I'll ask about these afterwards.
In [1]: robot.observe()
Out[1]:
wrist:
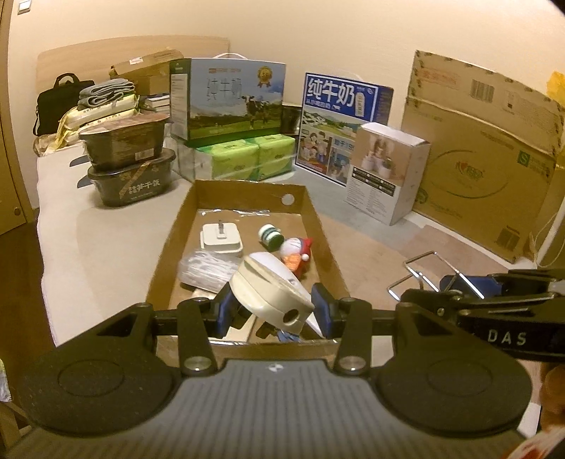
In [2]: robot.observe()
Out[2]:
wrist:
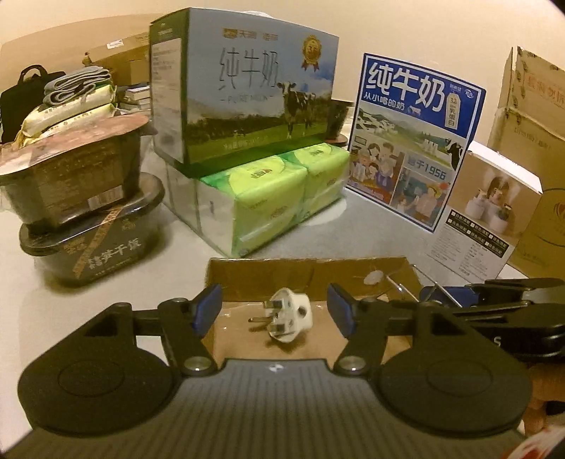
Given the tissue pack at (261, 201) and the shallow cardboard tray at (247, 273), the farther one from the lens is the tissue pack.
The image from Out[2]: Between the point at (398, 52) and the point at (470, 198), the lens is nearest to the point at (470, 198).
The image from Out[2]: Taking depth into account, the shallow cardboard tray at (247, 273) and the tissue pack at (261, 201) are 3.6 inches apart.
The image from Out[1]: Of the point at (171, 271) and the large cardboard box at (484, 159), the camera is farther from the large cardboard box at (484, 159).
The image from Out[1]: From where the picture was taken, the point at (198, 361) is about 2.4 inches away.
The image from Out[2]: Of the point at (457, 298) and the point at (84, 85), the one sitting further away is the point at (84, 85).
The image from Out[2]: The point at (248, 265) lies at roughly 9.6 inches from the camera.
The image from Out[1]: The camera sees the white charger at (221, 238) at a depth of 15.3 inches.
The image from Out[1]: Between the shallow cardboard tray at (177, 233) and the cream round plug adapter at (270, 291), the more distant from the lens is the shallow cardboard tray.
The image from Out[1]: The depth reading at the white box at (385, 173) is 19.5 inches.
